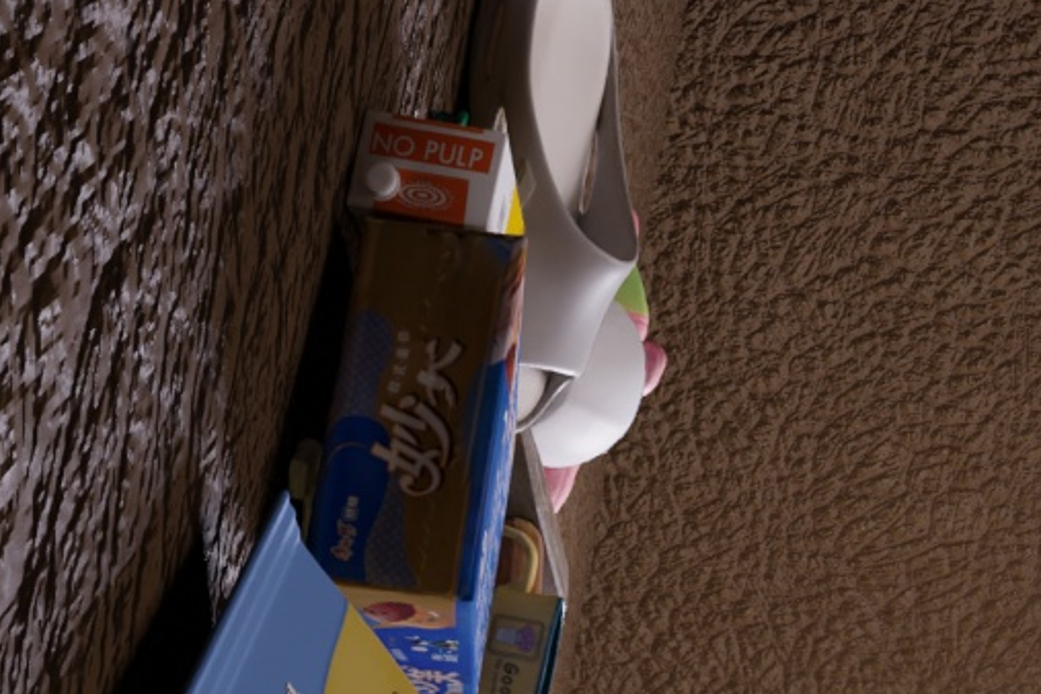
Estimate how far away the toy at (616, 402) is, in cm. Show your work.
Endpoints: (636, 270), (555, 510)
Physical span ~ 16.6 cm
Span in the image = sqrt((636 - 555)**2 + (510 - 270)**2) = 253 px
Focal length ~ 1880 px
Distance from the camera = focal length * physical span / span in the image = 1880 * 16.6 / 253 = 123.4 cm
